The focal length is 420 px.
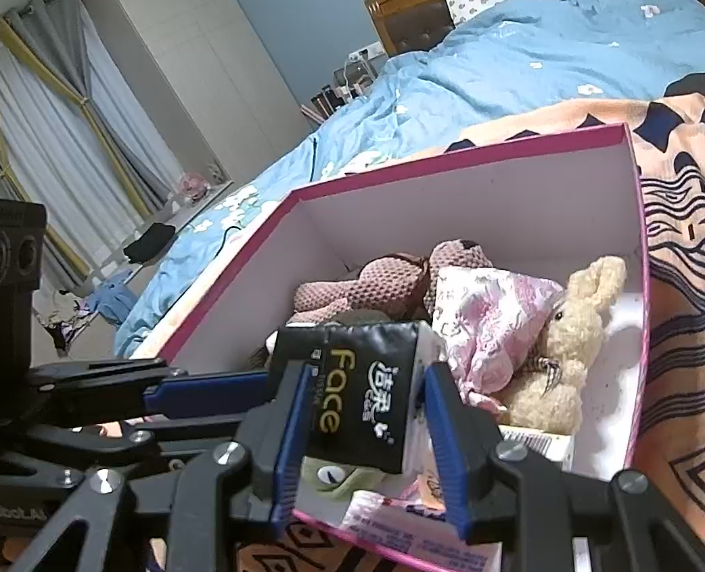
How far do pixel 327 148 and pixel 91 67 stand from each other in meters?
2.12

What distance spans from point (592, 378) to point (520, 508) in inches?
7.35

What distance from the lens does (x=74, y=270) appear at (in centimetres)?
206.2

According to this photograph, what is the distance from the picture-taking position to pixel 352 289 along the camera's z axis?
28.7 cm

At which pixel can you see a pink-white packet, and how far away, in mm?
[490,307], 220 mm

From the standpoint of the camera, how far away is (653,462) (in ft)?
0.51

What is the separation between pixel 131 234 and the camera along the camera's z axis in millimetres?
2428

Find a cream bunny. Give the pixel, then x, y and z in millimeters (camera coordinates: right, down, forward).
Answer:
(572, 347), at (111, 32, 189)

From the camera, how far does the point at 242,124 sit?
2.54 m

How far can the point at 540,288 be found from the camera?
0.21 meters

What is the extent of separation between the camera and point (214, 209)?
4.203 feet

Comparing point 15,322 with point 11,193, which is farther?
point 11,193

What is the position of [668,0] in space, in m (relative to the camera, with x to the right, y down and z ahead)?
(1.110, -0.997, 0.870)

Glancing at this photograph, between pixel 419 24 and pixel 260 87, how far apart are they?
124.2cm

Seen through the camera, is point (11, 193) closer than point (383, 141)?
No

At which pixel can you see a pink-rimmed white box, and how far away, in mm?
(450, 158), 275 mm

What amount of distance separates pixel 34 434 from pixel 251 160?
106.94 inches

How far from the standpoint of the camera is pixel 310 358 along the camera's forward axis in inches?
5.69

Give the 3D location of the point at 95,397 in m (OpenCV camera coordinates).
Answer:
(-0.112, 0.049, 0.151)

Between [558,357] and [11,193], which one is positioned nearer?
[558,357]
